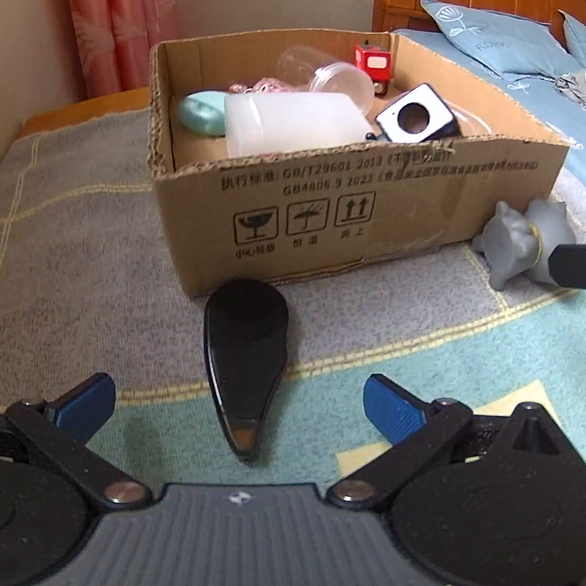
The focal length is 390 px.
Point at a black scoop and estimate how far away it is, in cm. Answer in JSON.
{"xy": [244, 352], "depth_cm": 16.9}
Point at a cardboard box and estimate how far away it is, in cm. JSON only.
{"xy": [348, 195], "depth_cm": 17.0}
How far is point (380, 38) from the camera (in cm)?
33.4
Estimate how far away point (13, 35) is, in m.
0.35
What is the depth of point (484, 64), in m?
0.83
